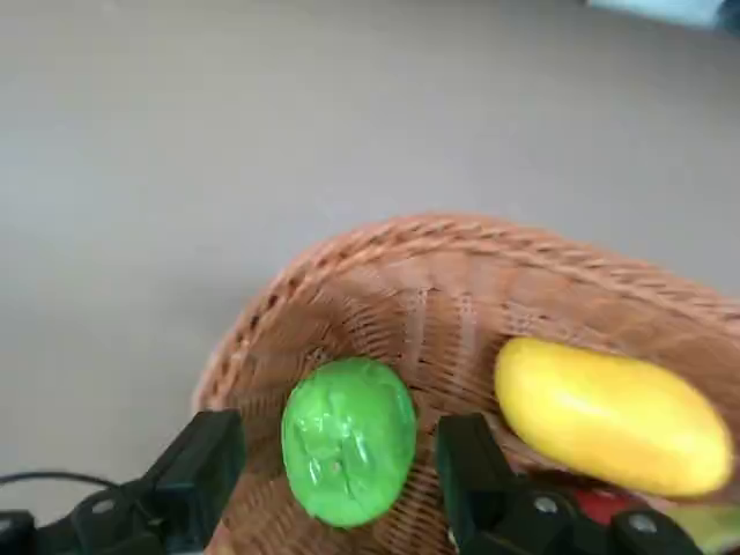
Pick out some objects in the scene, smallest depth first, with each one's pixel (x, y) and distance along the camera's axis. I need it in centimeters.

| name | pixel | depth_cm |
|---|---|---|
| light green vegetable | [349, 428] | 20.4 |
| yellow mango | [626, 422] | 20.8 |
| red fruit | [600, 507] | 21.1 |
| brown wicker basket | [436, 298] | 26.6 |

